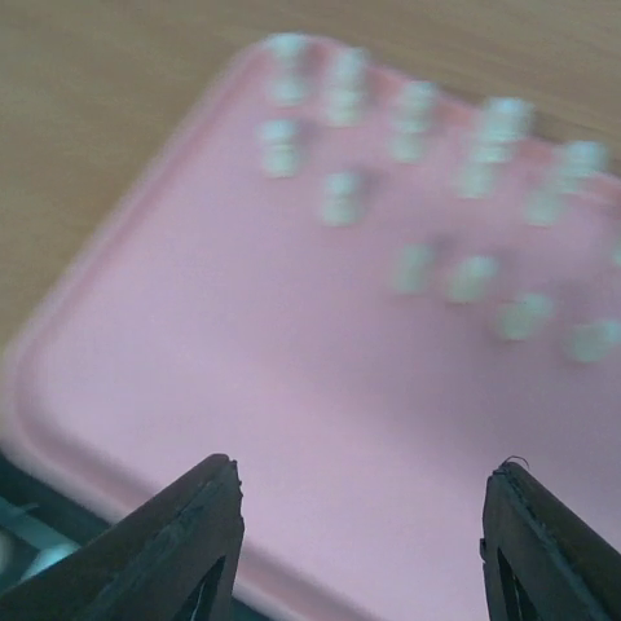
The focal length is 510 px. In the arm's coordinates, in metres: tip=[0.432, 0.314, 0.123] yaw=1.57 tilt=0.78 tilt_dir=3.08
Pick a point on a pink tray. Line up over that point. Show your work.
Pink tray: at (234, 326)
Where the gripper would land: (352, 486)
Offset right in the picture ~ -0.051 m
Offset up in the picture ~ 0.062 m
Picture right, in the arm's axes = (cos(yaw), sin(yaw)) = (cos(1.57), sin(1.57)) = (0.001, 1.000)
Picture up, in the arm's axes = (-sin(yaw), cos(yaw)) = (-1.000, 0.001)
Move = offset right * picture right + offset up * picture up = -0.051 * (0.001, 1.000) + 0.062 * (-1.000, 0.001) = (-0.062, -0.051) m
Goal = tip + move = (0.432, 0.314) + (-0.062, -0.051) = (0.370, 0.263) m
Distance to move = sqrt((-0.062)**2 + (-0.051)**2) = 0.080 m
Lined up already (within 0.02 m)? 0.080 >= 0.02, so no
